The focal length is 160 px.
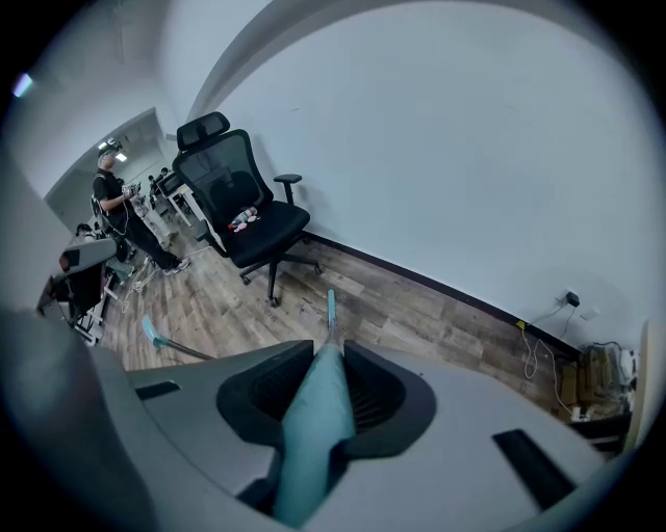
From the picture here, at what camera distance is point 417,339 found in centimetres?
73.5

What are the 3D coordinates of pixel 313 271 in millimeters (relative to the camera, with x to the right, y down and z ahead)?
(-144, 52, 1171)

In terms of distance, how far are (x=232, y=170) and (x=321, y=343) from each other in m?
1.218

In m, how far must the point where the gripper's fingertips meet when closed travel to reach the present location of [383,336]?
0.807

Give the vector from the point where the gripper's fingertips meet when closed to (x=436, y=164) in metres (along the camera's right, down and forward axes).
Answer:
(0.397, -0.431, 0.361)

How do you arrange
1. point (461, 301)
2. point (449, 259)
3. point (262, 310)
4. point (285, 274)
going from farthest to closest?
1. point (285, 274)
2. point (262, 310)
3. point (461, 301)
4. point (449, 259)

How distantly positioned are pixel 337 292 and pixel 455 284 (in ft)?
2.384

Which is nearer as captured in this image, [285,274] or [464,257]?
[464,257]

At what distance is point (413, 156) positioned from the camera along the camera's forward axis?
1.635 ft

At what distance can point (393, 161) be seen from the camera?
1.846 feet

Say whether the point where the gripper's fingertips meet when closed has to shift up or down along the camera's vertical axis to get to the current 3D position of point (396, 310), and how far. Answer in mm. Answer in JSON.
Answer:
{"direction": "down", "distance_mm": 214}

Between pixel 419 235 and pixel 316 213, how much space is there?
0.729m

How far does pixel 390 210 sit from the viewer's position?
29.36 inches

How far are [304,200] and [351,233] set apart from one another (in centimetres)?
43.3

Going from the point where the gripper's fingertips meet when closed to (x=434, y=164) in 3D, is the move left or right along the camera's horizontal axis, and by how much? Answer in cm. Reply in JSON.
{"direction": "right", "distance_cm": 39.1}

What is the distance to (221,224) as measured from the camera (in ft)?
2.953

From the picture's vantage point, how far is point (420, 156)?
1.579ft

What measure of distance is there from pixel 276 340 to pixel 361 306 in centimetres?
55.7

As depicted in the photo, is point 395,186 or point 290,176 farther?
point 290,176

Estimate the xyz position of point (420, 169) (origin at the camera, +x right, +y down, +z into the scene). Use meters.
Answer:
(0.349, -0.377, 0.518)

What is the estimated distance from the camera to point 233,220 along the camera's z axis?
0.944 m

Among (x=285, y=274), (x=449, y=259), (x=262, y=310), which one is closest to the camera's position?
(x=449, y=259)

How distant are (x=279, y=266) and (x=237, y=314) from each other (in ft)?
1.634

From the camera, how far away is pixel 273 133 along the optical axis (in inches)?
31.42

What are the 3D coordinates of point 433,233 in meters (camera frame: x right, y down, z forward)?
(0.485, -0.153, 0.675)

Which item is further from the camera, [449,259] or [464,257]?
[449,259]

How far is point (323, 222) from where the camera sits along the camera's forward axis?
1165mm
